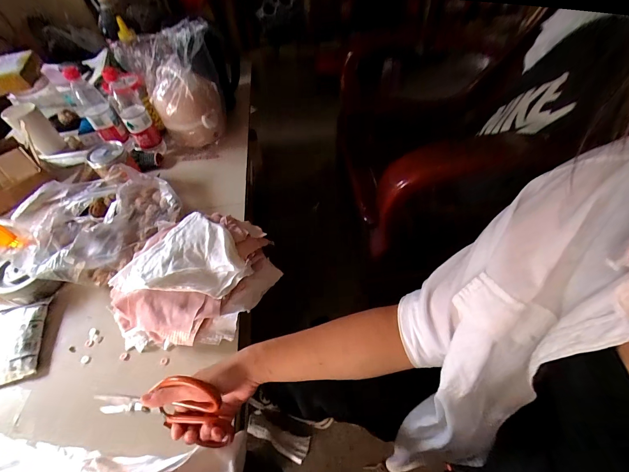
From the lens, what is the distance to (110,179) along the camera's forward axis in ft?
2.133

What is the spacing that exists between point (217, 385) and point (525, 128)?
826 mm

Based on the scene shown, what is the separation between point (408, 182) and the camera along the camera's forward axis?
1.880 feet

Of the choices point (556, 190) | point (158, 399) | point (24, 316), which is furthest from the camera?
point (24, 316)

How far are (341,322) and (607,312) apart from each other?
26.8cm

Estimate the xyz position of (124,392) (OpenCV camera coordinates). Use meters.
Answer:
(-0.302, 0.249, 0.457)

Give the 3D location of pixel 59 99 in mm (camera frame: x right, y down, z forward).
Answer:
(-742, -398, 834)

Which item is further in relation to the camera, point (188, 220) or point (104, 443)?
point (188, 220)

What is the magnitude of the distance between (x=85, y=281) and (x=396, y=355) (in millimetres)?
563

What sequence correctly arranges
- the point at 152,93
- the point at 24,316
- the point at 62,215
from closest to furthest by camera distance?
1. the point at 24,316
2. the point at 62,215
3. the point at 152,93

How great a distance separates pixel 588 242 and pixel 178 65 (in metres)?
0.785

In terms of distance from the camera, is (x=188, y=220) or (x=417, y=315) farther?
(x=188, y=220)

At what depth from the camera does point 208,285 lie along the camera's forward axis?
500 millimetres

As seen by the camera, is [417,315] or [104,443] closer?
[417,315]

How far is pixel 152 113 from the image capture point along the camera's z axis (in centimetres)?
76.3

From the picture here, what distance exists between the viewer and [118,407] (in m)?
0.394

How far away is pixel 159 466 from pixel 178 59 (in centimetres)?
75.8

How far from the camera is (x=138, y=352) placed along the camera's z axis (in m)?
0.488

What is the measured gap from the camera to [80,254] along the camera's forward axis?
1.710 ft

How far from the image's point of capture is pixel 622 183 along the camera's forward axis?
0.209m

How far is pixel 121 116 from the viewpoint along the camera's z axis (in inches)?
27.40

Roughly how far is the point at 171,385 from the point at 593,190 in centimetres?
45.9

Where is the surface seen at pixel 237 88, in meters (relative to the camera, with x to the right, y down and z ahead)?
(-0.256, -0.489, 0.952)
